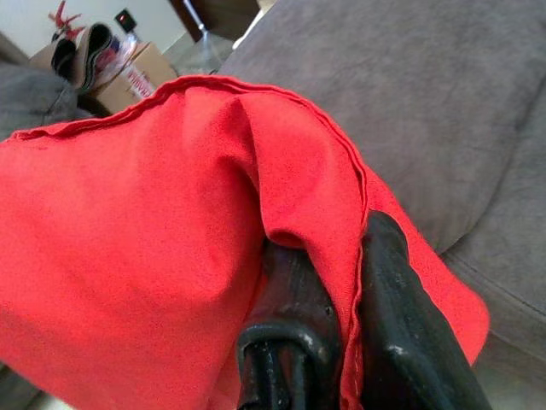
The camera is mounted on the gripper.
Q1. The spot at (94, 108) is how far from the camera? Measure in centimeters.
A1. 88.3 centimeters

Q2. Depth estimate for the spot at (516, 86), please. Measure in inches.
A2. 10.3 inches

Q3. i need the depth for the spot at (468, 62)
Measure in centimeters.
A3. 24.7 centimeters

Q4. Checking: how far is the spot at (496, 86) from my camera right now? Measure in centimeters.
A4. 25.1 centimeters

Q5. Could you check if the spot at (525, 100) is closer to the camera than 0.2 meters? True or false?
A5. false

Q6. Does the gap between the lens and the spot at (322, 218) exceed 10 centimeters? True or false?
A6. false

